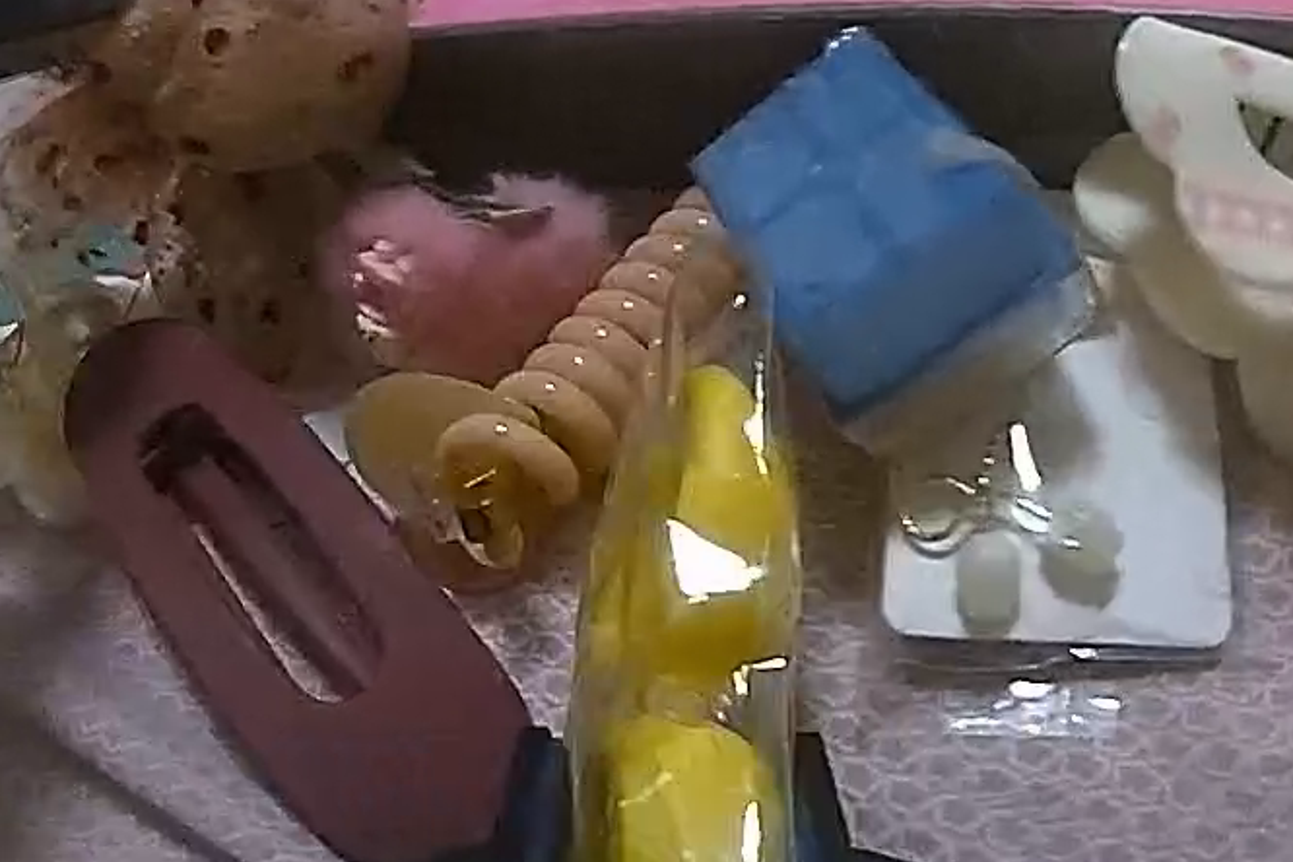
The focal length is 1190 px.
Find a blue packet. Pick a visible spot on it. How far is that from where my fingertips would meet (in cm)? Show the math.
Where the fingertips would meet: at (677, 805), depth ≈ 12.9 cm
Blue packet: at (886, 232), depth ≈ 12.1 cm
Ahead = object depth - fingertip depth = 12.1 - 12.9 = -0.8 cm
Right of the fingertips ≈ 2.2 cm
Down from the fingertips ≈ -6.2 cm
Distance = √(ahead² + right² + down²) = √((-0.8)² + 2.2² + (-6.2)²) = 6.6 cm
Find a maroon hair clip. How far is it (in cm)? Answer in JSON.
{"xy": [292, 562], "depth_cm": 15.5}
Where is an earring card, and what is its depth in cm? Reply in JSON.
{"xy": [1062, 482], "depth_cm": 13.2}
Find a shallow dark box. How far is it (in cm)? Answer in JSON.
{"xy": [1004, 65], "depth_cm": 13.9}
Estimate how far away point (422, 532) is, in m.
0.154
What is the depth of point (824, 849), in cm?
9.9
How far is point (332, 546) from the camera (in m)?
0.150
